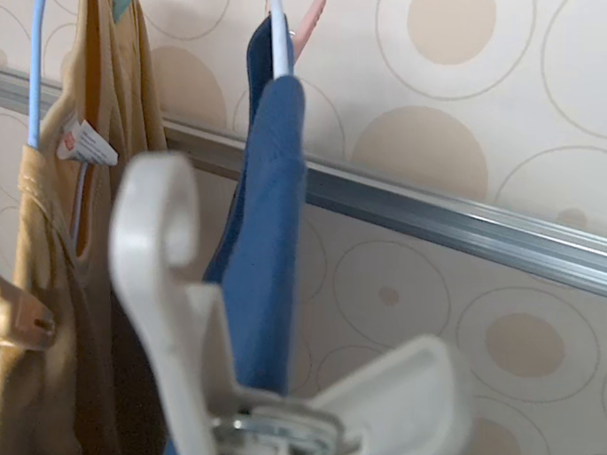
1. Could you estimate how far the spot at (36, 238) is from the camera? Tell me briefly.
Somewhere near 0.195 meters.
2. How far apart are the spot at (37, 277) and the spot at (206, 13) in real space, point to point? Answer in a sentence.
It's about 0.340 meters.
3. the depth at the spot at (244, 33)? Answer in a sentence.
Its depth is about 0.479 meters.
